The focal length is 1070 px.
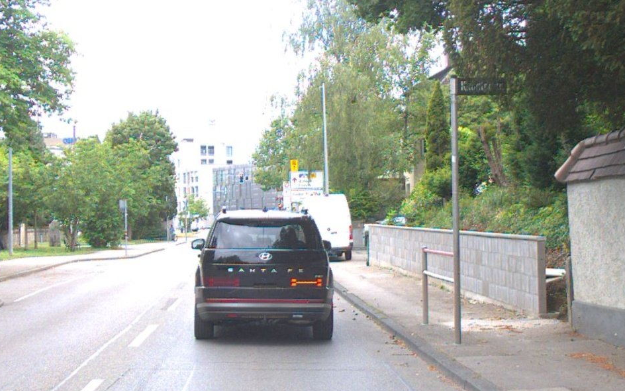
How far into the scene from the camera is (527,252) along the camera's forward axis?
16417mm

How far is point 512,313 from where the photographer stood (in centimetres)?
1567

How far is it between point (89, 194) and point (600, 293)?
166 ft

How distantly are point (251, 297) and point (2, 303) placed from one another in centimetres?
999

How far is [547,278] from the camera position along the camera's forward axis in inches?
640

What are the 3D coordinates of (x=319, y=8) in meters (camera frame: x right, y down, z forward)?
(0.39, -10.47, 63.62)

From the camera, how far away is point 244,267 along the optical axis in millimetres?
13320

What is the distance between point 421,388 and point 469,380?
765 mm

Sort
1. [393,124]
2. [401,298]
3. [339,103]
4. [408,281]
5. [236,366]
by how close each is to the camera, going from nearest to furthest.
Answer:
[236,366] → [401,298] → [408,281] → [339,103] → [393,124]

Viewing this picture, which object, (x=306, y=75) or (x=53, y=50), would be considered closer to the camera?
(x=53, y=50)

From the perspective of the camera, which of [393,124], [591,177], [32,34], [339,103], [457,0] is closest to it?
[457,0]

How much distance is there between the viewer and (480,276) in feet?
64.9

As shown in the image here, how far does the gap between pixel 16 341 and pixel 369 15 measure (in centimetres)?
1024

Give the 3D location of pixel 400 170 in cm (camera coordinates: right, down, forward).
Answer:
(520, -139, 6336)

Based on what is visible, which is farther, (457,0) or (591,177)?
(591,177)

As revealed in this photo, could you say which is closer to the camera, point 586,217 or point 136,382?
point 136,382

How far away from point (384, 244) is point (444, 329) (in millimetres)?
19917

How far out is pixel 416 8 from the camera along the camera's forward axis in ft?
61.8

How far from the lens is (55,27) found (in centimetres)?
4115

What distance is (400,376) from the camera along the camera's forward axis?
10408 mm

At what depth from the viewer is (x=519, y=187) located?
25606 mm

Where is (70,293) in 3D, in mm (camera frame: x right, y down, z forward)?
(-5490, 2111, 24045)

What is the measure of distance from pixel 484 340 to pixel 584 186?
2.20 m
